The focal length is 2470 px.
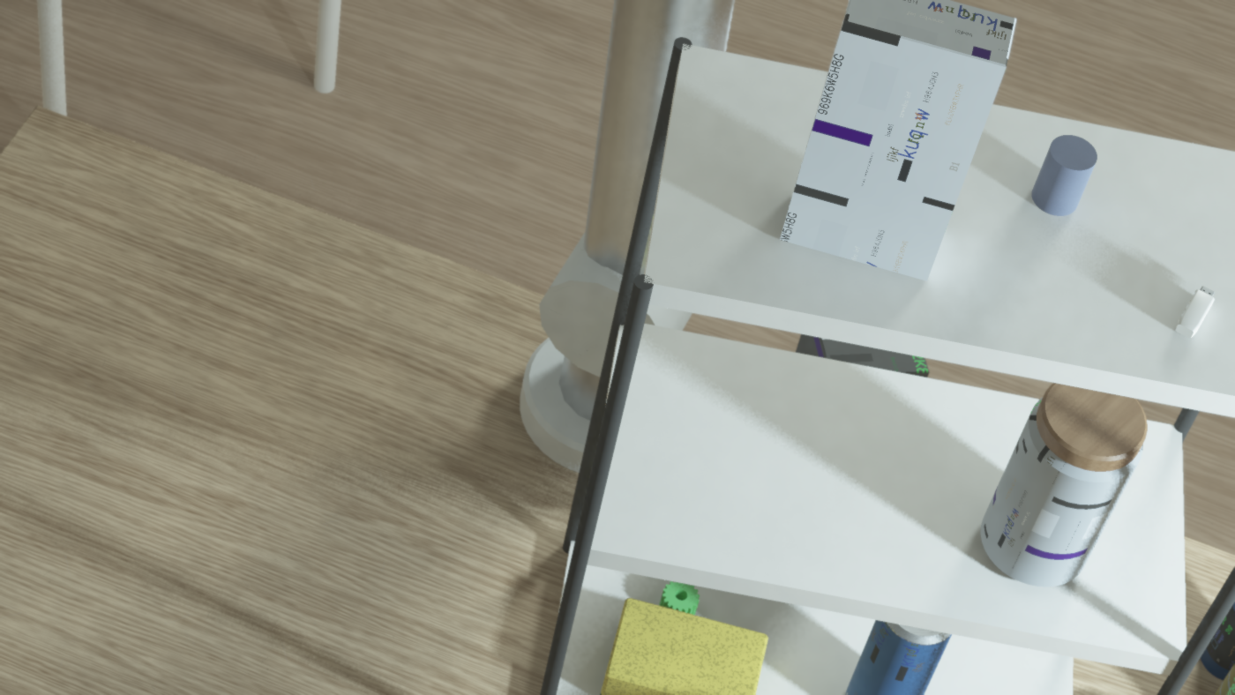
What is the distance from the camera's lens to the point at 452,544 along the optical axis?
1888 millimetres

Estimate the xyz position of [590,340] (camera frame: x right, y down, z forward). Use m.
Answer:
(-0.020, -0.005, 1.839)

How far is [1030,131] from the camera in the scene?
4.843 ft

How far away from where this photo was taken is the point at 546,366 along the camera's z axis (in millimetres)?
1963

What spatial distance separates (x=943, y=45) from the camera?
125.9cm

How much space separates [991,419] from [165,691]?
619mm

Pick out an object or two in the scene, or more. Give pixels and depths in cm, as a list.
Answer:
- cylinder (1064, 175): 141.0 cm
- box (897, 130): 130.8 cm

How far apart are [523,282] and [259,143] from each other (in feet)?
1.33

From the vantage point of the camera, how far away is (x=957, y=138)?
130.2 cm

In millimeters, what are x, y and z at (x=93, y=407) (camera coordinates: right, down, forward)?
(-407, 47, 1920)

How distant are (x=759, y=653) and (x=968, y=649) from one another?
17.7 centimetres

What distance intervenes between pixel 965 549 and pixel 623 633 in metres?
0.30

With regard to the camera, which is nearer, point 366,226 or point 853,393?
point 853,393

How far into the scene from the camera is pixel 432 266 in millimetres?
2057

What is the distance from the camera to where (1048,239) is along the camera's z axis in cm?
142.3

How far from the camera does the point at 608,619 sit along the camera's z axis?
6.050 feet

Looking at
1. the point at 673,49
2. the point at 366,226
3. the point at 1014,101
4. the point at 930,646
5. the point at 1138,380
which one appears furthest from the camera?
the point at 1014,101
